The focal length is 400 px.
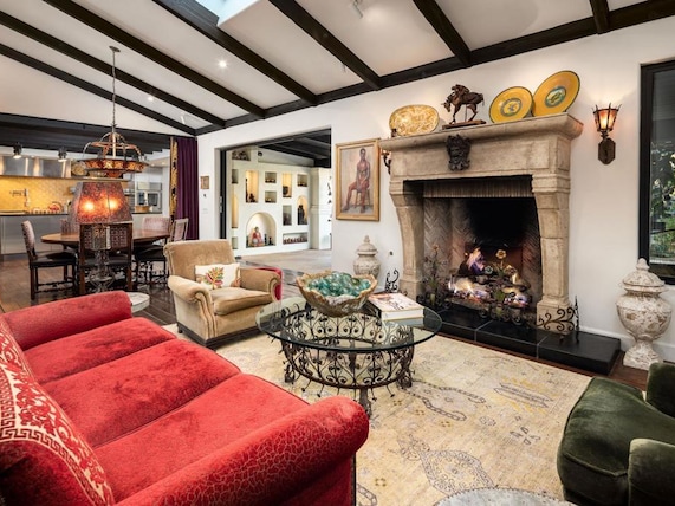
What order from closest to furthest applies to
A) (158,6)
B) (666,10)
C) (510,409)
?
(510,409), (666,10), (158,6)

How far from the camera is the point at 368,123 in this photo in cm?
515

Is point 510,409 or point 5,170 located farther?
point 5,170

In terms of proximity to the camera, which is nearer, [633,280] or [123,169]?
[633,280]

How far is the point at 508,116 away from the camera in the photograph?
3738 millimetres

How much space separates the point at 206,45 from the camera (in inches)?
200

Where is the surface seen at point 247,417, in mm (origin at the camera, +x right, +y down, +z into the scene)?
(-330, 609, 1474)

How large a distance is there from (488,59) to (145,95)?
226 inches

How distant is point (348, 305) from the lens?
2.32 m

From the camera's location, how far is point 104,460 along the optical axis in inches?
50.2

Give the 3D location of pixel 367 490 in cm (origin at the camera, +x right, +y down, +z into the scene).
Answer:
(13, 103, 172)

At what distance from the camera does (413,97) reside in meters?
4.62

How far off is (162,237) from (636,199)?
5.68m

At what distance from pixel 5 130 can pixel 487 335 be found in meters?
9.55

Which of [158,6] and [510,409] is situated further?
[158,6]

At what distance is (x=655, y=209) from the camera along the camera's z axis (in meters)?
3.14

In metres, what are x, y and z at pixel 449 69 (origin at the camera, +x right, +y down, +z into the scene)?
(1.22, -1.99, 4.26)

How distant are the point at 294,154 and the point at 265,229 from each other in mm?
2256

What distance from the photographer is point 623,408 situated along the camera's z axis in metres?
1.54

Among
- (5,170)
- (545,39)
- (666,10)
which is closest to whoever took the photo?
(666,10)

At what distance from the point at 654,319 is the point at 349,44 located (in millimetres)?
3930

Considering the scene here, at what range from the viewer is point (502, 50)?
383 centimetres

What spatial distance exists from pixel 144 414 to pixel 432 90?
421 cm
